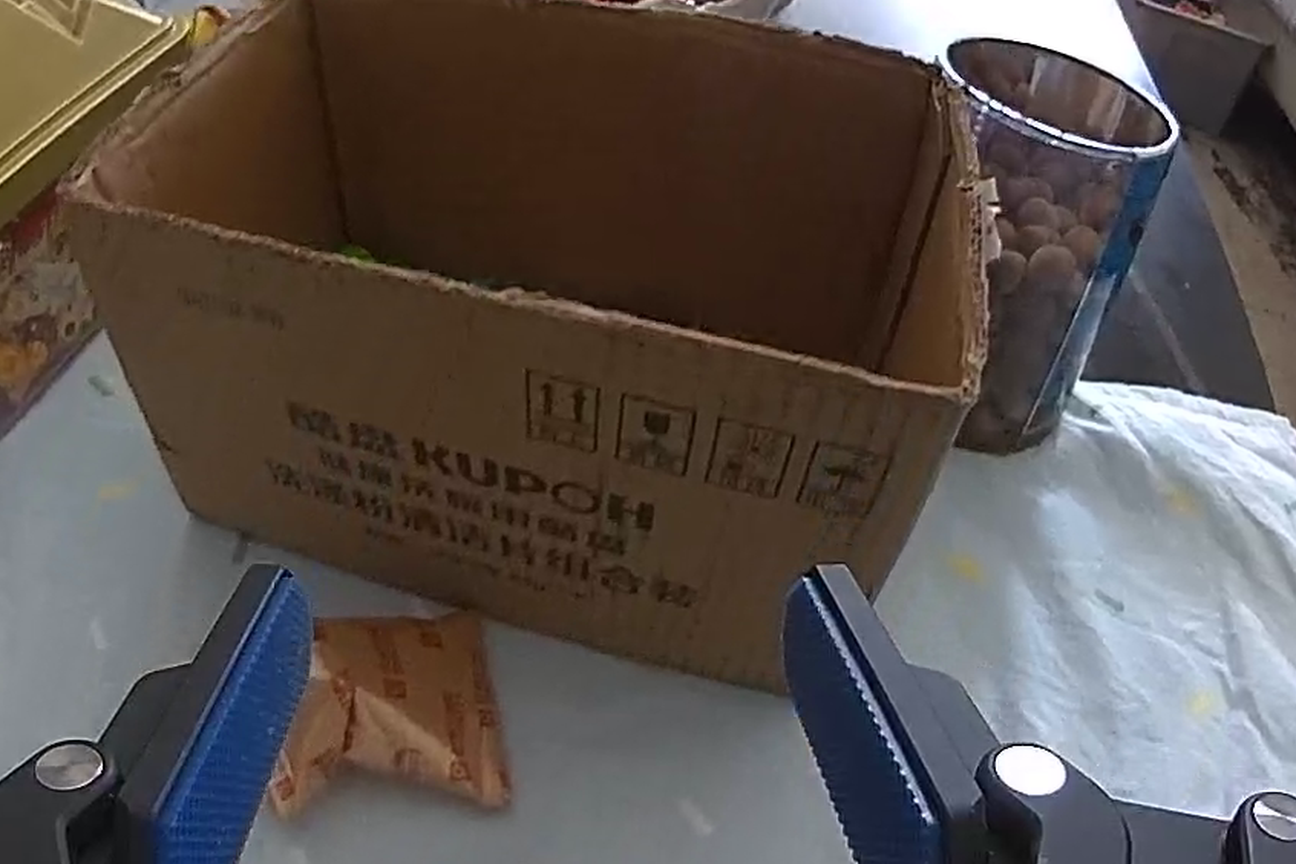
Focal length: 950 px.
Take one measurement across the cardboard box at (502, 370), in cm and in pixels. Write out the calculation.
Real size ≈ 19.8 cm
Edges: (447, 601), (590, 7)
Apparent size = √((590 - 447)² + (601 - 7)²) = 611 px
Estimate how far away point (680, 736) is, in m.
0.269
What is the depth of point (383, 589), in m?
0.307
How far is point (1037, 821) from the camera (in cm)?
6.6
